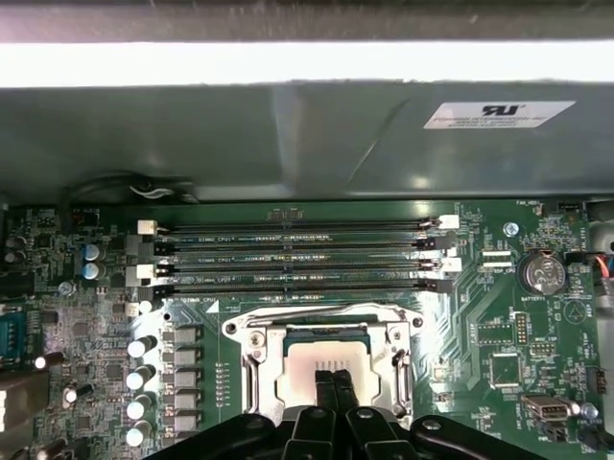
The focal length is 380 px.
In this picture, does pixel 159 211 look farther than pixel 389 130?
Yes

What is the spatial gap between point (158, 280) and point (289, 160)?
0.093 meters

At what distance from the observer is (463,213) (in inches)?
7.83

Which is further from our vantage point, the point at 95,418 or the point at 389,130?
the point at 95,418

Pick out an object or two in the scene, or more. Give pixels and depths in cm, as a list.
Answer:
- coin battery (541, 273): 19.2 cm

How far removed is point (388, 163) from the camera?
0.445ft

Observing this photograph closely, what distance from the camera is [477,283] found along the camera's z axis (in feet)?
0.643

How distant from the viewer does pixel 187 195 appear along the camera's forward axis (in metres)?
0.188

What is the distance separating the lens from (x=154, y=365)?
0.187m

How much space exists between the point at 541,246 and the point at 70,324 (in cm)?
24.5

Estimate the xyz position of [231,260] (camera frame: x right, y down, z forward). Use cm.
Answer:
(-3.7, 1.2, 19.1)

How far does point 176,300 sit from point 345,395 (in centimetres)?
10.0

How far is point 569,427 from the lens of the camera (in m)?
0.192

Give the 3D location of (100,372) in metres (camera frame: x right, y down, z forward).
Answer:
(-0.101, 0.068, 0.186)

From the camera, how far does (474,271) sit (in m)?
0.197

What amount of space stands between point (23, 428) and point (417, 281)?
200mm

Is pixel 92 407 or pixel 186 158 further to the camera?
pixel 92 407

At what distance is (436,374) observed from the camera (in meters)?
0.191
